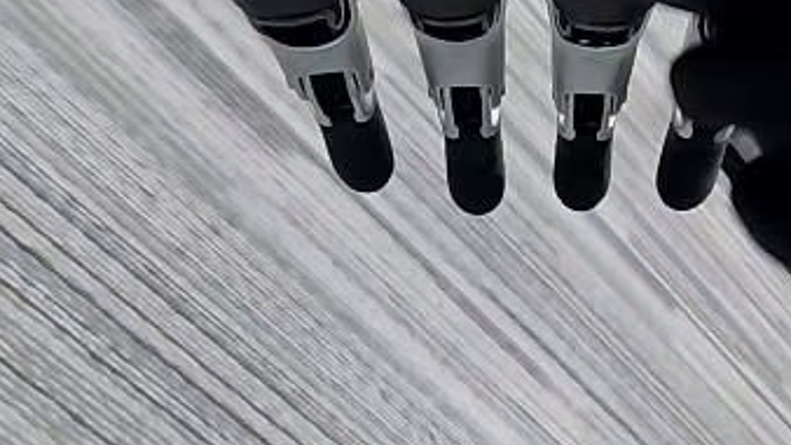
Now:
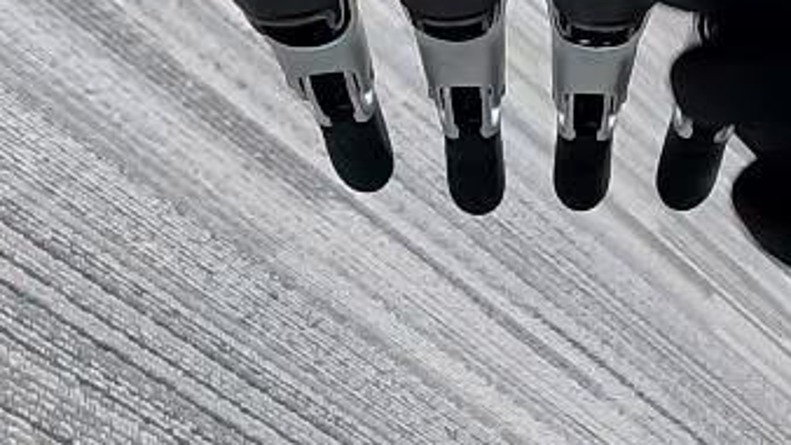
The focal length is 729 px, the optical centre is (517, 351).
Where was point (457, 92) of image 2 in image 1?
on the gripper
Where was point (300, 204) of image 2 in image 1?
[259, 150]
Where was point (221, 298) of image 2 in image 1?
[159, 223]
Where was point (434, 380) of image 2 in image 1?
[374, 341]
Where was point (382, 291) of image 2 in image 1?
[333, 246]
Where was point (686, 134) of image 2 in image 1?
on the gripper
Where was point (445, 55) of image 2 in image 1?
on the gripper
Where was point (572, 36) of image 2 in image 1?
on the gripper
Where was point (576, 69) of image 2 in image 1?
on the gripper
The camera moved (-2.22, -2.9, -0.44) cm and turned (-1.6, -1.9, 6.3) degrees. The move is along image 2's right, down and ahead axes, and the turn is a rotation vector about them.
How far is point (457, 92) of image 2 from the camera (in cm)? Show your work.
In image 1: it moves with the camera, so can't triangulate
Depth by eye ≈ 15.4 cm
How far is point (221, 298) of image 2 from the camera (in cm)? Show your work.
In image 1: (159, 223)
Lens distortion: small
Corrected for the turn = (159, 223) rotated by (1.6, 1.9, -6.3) degrees = (174, 243)
Parallax in y = 243 - 298 = -55 px
Pixels from centre = 243 - 351 = -108 px
Depth = (focal length * move down - pixels from centre * move ahead) / parallax = (729 * (-2.9) - (-108) * (-0.44)) / (-55) = (-2114.1 - 47.52) / (-55) = -2161.62 / (-55) = 39.3 cm
